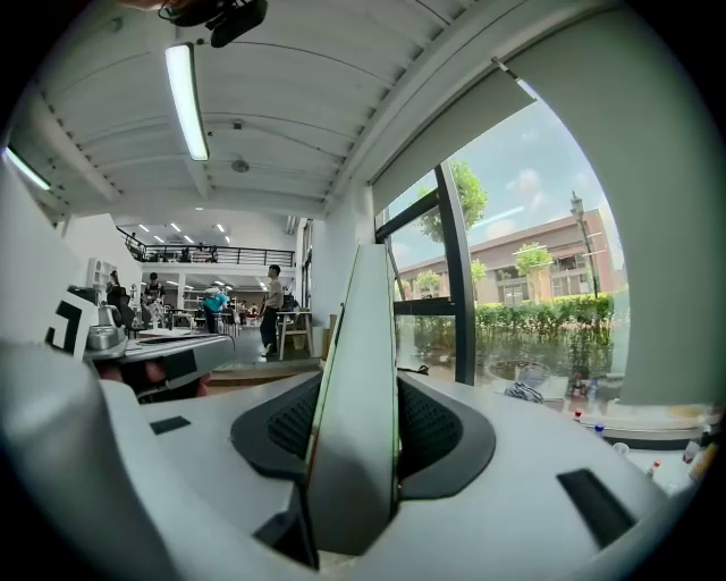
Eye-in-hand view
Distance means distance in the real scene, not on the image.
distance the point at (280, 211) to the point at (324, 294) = 157 centimeters
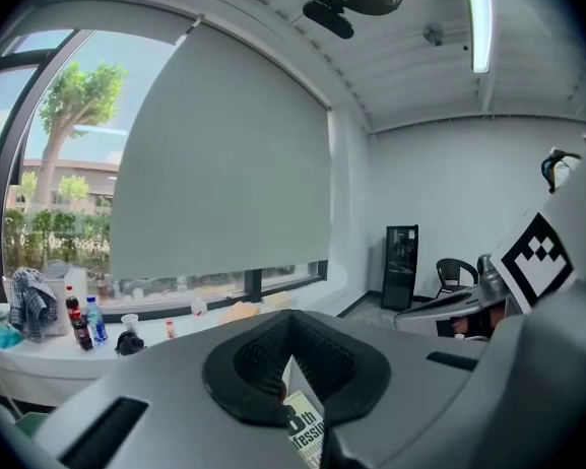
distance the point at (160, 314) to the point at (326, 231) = 148 centimeters
